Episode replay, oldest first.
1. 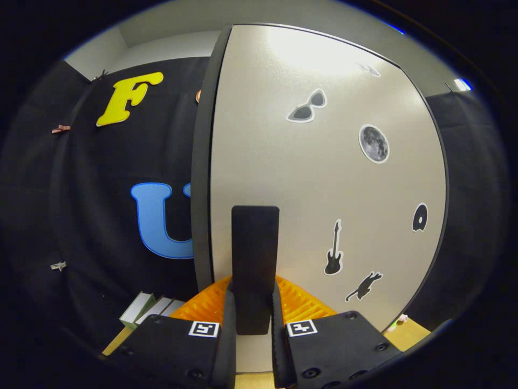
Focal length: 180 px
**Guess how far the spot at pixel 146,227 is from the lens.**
The spot at pixel 146,227 lies at roughly 508 mm from the camera.

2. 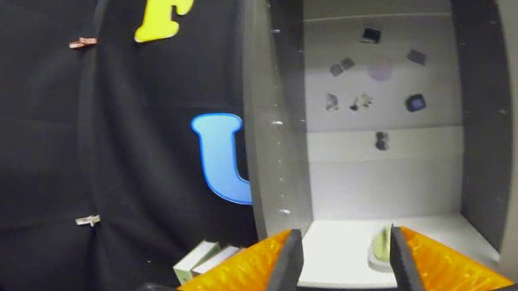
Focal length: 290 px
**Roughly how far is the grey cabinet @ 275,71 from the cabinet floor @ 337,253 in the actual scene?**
The Euclidean distance from the grey cabinet @ 275,71 to the cabinet floor @ 337,253 measures 356 mm.

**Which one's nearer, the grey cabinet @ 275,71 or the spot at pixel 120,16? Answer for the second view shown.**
Comparing how far the grey cabinet @ 275,71 and the spot at pixel 120,16 are from the camera, the nearer is the grey cabinet @ 275,71.

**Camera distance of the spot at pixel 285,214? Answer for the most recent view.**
Seen from the camera, the spot at pixel 285,214 lies at a depth of 444 mm.

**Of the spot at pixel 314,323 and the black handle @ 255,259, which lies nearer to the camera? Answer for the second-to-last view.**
Looking at the spot at pixel 314,323 and the black handle @ 255,259, what sits nearer the lens is the spot at pixel 314,323.

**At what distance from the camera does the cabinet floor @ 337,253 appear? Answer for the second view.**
The camera sees the cabinet floor @ 337,253 at a depth of 451 mm.

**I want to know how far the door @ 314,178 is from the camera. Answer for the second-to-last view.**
The door @ 314,178 has a depth from the camera of 133 mm.

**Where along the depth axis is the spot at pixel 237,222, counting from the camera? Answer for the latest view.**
Along the camera's viewing axis, the spot at pixel 237,222 is 772 mm out.

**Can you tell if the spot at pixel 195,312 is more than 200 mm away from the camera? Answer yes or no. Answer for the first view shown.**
No.

